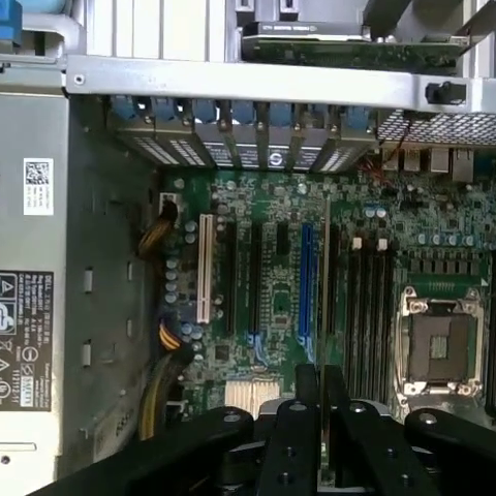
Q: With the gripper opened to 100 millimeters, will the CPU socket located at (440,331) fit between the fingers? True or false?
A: true
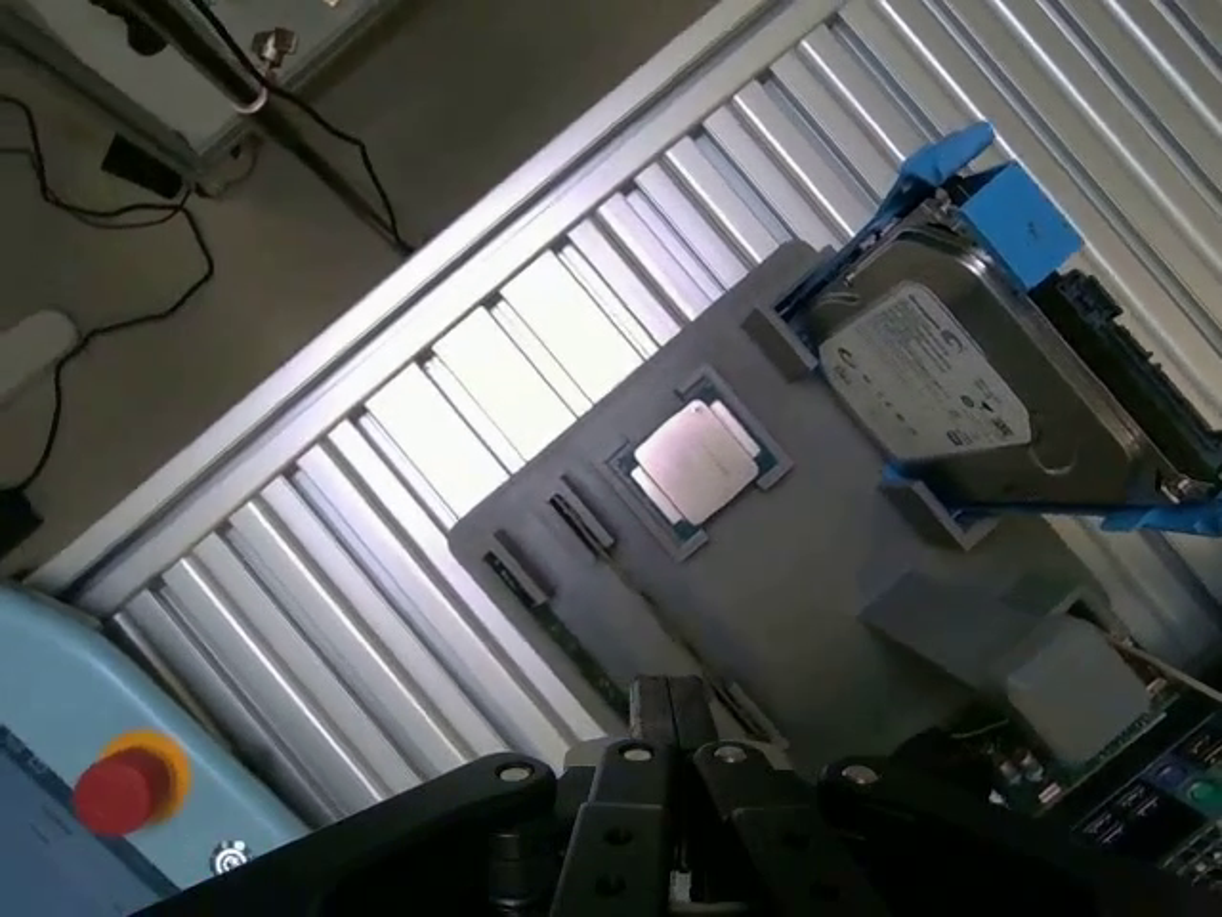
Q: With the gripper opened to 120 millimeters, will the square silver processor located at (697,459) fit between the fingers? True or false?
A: true
